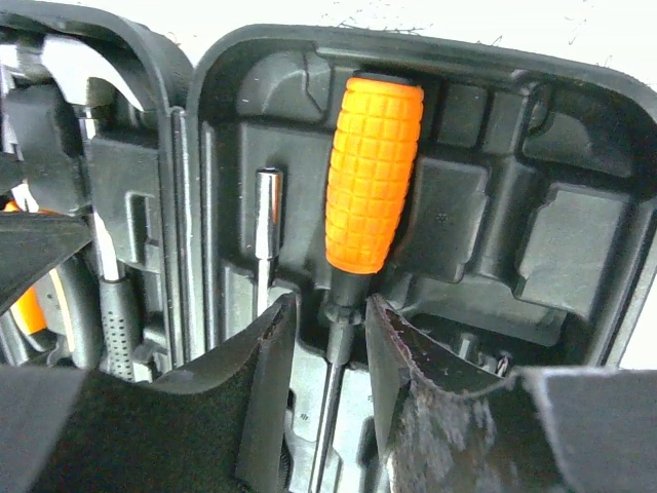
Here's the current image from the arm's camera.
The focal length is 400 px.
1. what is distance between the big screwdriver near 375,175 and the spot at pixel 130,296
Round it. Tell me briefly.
14 centimeters or so.
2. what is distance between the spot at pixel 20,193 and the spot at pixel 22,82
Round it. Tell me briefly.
5 centimeters or so.
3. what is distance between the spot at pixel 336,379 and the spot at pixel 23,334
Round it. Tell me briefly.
20 centimeters or so.
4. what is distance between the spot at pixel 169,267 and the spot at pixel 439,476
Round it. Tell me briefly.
14 centimeters or so.
